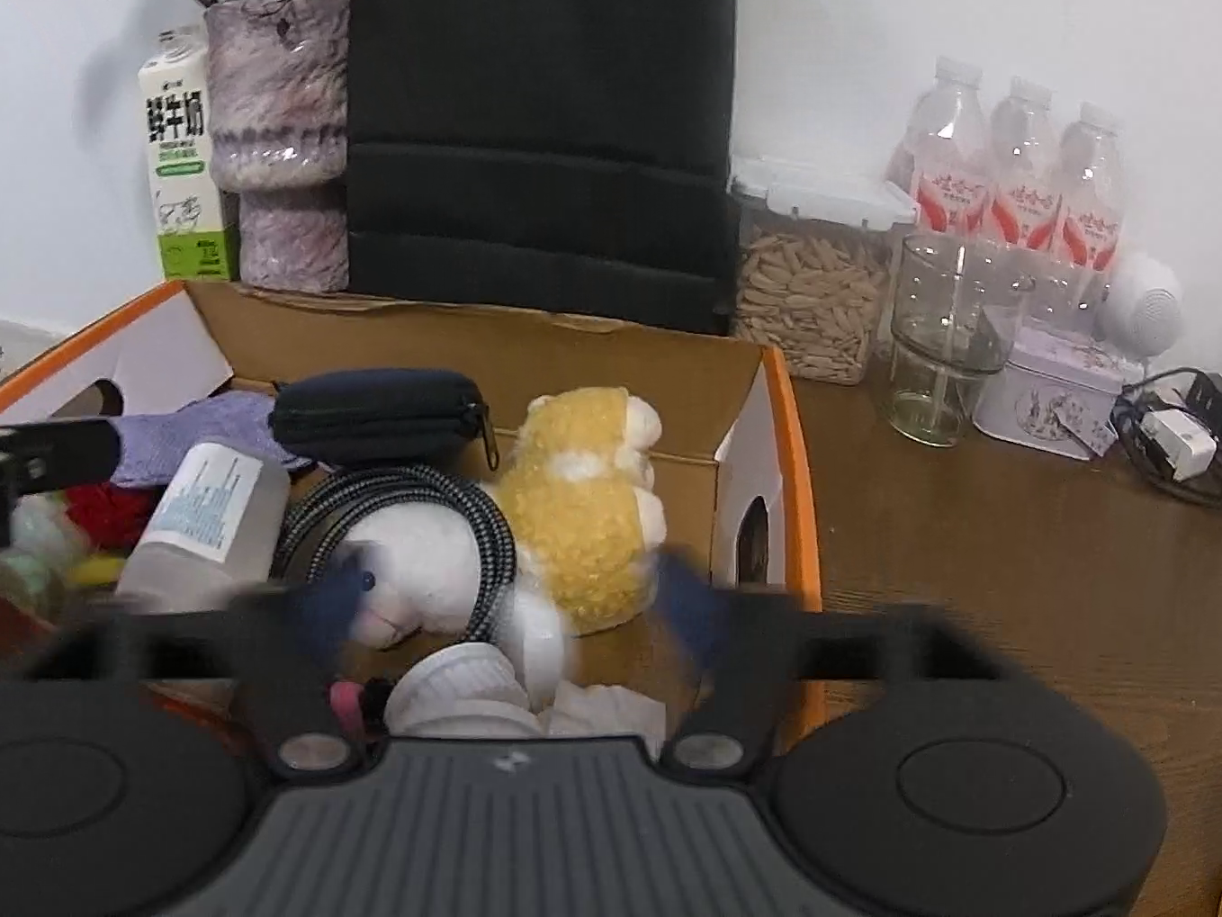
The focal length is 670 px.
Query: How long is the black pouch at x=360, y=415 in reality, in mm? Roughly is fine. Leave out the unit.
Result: 72
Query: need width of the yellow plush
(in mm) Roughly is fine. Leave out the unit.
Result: 52
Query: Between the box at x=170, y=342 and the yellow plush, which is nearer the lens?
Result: yellow plush
